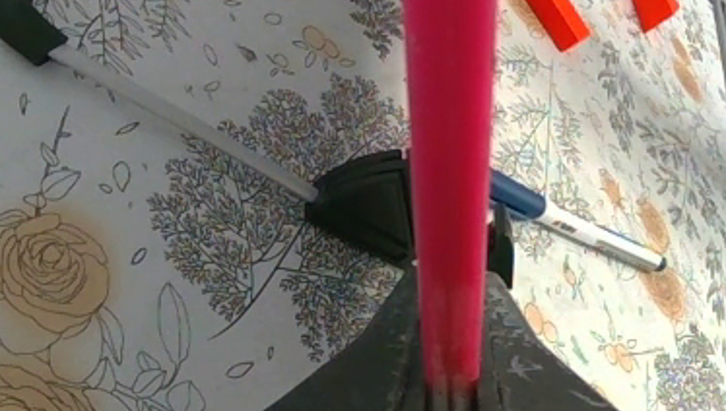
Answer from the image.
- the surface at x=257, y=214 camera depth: 24 cm
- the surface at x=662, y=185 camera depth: 47 cm
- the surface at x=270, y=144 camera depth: 26 cm
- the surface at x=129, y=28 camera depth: 24 cm
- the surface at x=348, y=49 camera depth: 31 cm
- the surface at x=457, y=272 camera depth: 7 cm
